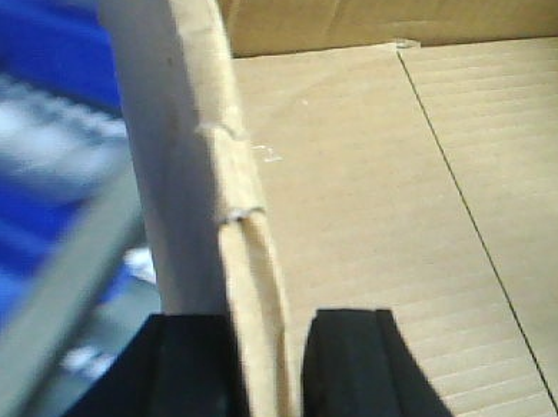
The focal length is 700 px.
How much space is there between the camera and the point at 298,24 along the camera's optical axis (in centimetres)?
34.7

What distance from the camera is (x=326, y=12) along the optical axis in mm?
345

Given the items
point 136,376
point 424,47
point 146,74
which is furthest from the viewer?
point 424,47

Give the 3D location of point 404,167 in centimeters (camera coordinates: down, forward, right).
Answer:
(-2.0, 34.9, 6.1)

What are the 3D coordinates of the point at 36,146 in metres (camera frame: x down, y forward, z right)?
(-0.040, 0.454, -0.157)

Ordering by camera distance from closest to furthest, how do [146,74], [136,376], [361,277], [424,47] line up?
1. [136,376]
2. [146,74]
3. [361,277]
4. [424,47]

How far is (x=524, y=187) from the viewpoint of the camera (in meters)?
0.357

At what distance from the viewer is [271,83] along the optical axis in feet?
1.163

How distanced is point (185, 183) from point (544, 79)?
1.112ft

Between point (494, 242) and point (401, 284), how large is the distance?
0.055 meters

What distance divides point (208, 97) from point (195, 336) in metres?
0.032

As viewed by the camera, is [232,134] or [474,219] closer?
[232,134]

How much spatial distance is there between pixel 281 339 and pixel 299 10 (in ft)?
0.893

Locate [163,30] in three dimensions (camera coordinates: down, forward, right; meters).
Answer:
(-0.028, 0.111, -0.018)

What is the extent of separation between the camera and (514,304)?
325mm

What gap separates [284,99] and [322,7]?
0.160 feet

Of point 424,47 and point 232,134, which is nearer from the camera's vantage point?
point 232,134

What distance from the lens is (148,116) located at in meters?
0.137

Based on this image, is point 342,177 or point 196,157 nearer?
point 196,157

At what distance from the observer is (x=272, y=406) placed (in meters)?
0.086

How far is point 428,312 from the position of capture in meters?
0.313

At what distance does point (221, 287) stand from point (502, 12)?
33.9cm

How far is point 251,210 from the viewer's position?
0.090 meters
